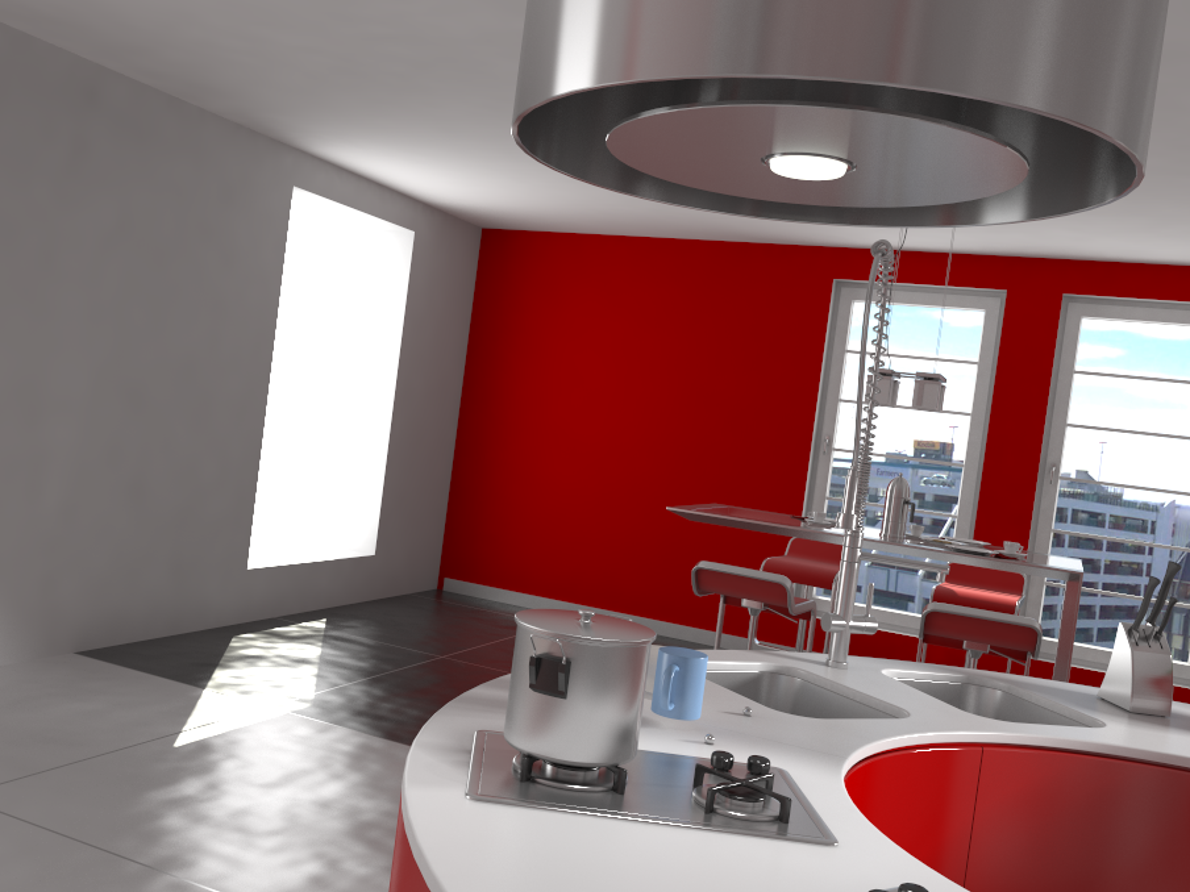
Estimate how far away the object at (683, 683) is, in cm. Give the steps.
Edge pixels: (683, 647), (674, 718)
True size ≈ 11.5 cm
Size in the image = √((683 − 674)² + (718 − 647)²) = 72 px
Focal length ≈ 1170 px
Distance from the camera = focal length × true size / size in the image = 1170 × 11.5 / 72 = 186.9 cm
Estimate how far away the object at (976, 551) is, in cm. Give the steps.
Edge pixels: (948, 550), (998, 550)
True size ≈ 20.8 cm
Size in the image = 998 − 948 = 50 px
Distance from the camera = focal length × true size / size in the image = 1170 × 20.8 / 50 = 486.7 cm
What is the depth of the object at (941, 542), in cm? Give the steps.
Edge pixels: (918, 541), (970, 545)
True size ≈ 22.7 cm
Size in the image = √((970 − 918)² + (545 − 541)²) = 52 px
Distance from the camera = focal length × true size / size in the image = 1170 × 22.7 / 52 = 510.8 cm
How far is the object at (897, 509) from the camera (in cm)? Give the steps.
Edge pixels: (903, 476), (893, 542)
True size ≈ 29.8 cm
Size in the image = √((903 − 893)² + (542 − 476)²) = 67 px
Distance from the camera = focal length × true size / size in the image = 1170 × 29.8 / 67 = 520.4 cm
